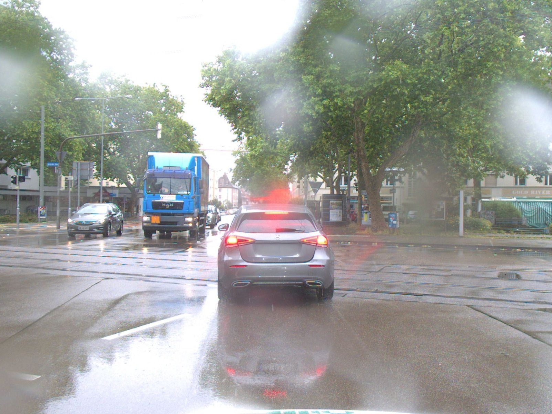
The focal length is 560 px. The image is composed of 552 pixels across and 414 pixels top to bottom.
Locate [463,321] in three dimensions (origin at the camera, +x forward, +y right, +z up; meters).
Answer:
(7.11, 2.40, -1.40)

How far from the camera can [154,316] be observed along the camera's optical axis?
7.40 meters

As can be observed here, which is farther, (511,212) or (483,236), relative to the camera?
(511,212)

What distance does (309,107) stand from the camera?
28395mm

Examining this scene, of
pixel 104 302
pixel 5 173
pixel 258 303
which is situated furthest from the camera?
pixel 5 173

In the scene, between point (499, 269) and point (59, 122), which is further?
point (59, 122)

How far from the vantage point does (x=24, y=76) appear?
156ft

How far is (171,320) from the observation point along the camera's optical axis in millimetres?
7176

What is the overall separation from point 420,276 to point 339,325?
4436 millimetres

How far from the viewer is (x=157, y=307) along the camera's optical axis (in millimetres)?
7845

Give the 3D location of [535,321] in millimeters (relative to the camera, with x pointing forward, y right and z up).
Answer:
(7170, 3347, -1401)

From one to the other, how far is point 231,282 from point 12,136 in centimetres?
4525

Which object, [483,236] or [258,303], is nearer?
[258,303]

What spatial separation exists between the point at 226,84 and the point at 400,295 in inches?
970

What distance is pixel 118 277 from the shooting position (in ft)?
36.6

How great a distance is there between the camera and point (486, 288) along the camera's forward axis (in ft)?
33.1

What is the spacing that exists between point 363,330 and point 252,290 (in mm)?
1626

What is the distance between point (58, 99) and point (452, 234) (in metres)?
37.9

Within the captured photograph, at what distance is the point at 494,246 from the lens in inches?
983

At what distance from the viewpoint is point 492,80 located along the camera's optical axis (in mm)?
27375

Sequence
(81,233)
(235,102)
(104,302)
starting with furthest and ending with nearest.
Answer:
(235,102) → (81,233) → (104,302)

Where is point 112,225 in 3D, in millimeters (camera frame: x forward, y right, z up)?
(25054, -7309, -793)

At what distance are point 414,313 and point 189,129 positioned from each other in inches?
2637
